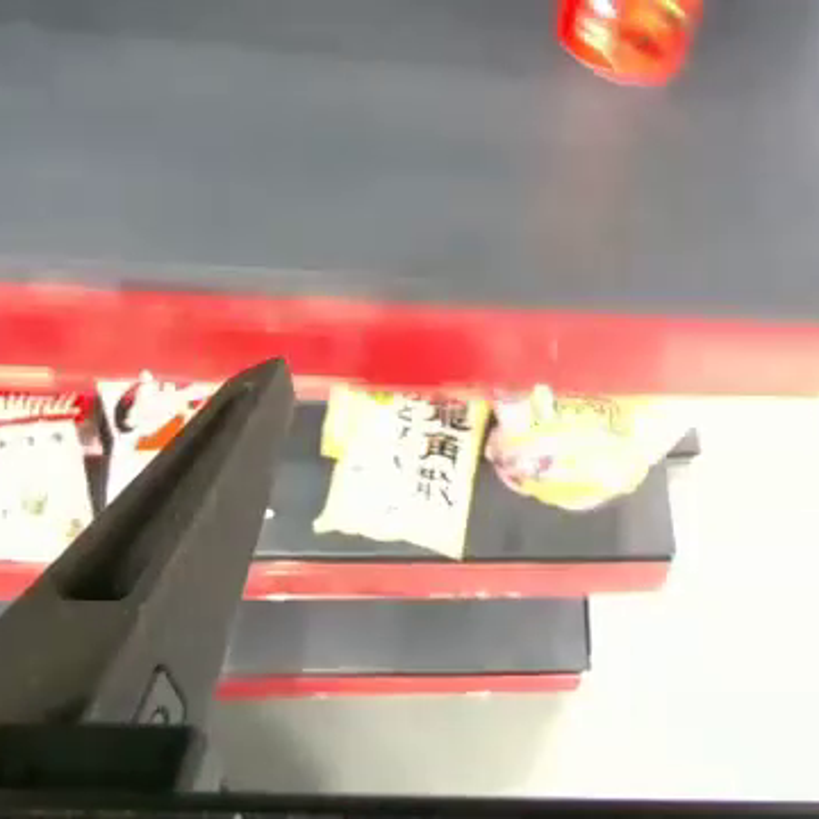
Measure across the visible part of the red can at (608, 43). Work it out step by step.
True span ≈ 6.5 cm
Opposite edges: (560, 43), (690, 43)
Apparent span = 690 − 560 = 130 px
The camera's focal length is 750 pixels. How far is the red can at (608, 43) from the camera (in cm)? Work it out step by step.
Depth = focal length × true span ÷ apparent span = 750 × 6.5 ÷ 130 = 37.5 cm
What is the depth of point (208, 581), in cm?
9.2
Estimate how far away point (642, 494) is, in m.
0.741
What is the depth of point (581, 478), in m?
0.679
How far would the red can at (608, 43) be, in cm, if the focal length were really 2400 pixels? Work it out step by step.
Depth = focal length × true span ÷ apparent span = 2400 × 6.5 ÷ 130 = 120.0 cm
